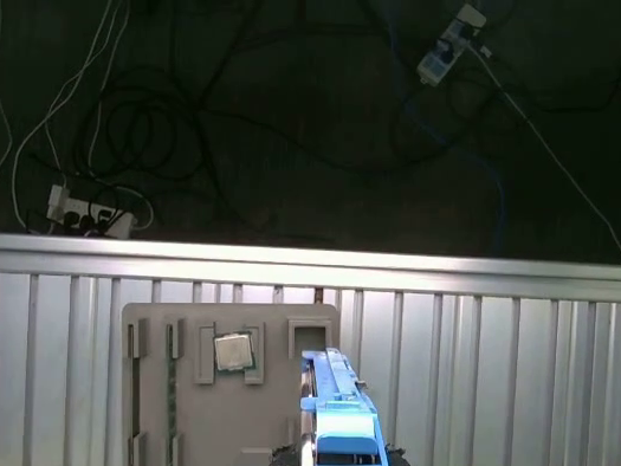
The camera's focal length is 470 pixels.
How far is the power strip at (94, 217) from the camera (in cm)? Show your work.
True span ≈ 23.6 cm
Edge pixels: (49, 200), (131, 232)
Span in pixels = sqrt((131 - 49)^2 + (232 - 200)^2) = 88 px
Distance from the camera = focal length * true span / span in pixels = 470 * 23.6 / 88 = 126.0 cm
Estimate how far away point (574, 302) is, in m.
0.47
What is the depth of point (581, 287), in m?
0.46
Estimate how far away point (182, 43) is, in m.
1.24
